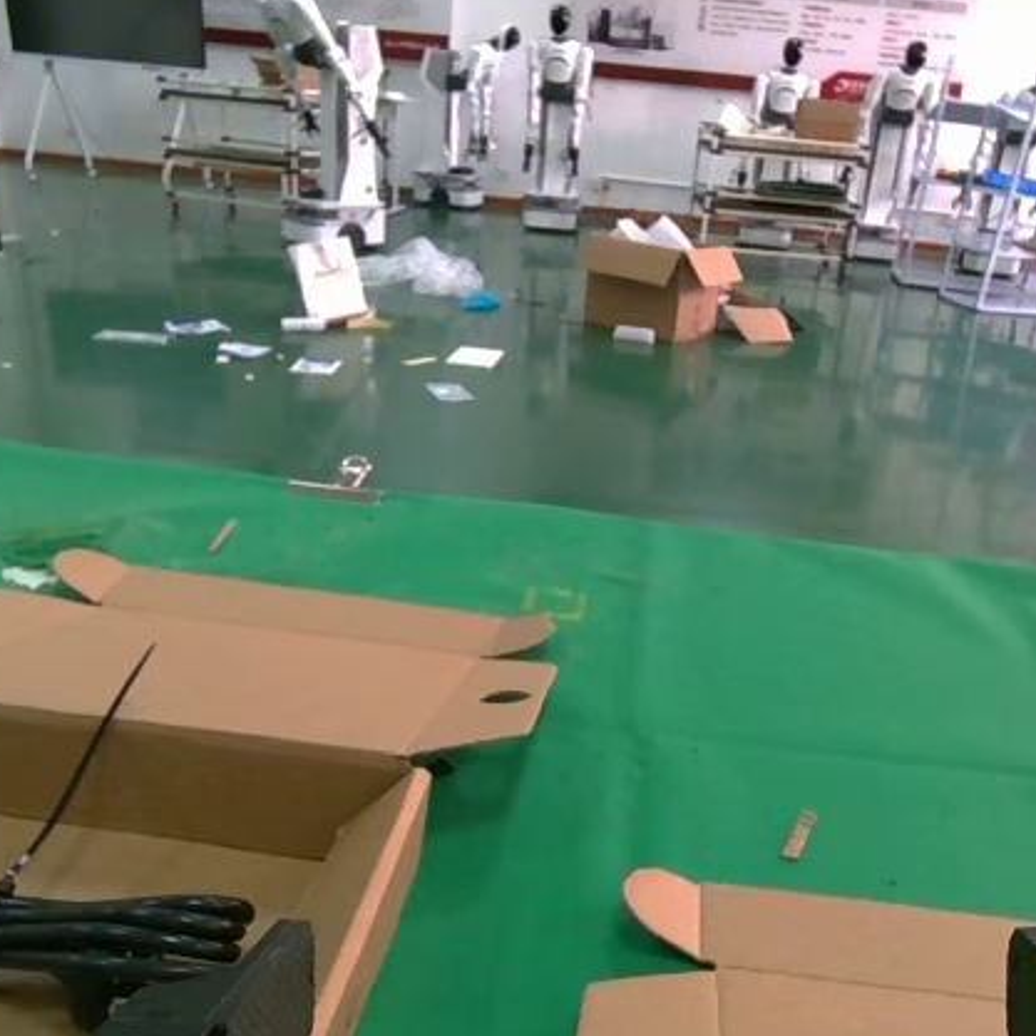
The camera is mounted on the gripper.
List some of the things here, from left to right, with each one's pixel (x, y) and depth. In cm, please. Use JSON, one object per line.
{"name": "clear plastic bag", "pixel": [421, 264], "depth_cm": 450.4}
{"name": "white humanoid robot", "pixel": [470, 75], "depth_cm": 529.9}
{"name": "white humanoid robot", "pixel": [560, 68], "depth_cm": 517.9}
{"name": "open cardboard box", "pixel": [672, 291], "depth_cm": 383.4}
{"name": "white humanoid robot", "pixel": [778, 93], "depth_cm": 515.1}
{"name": "white humanoid robot", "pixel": [898, 100], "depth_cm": 485.7}

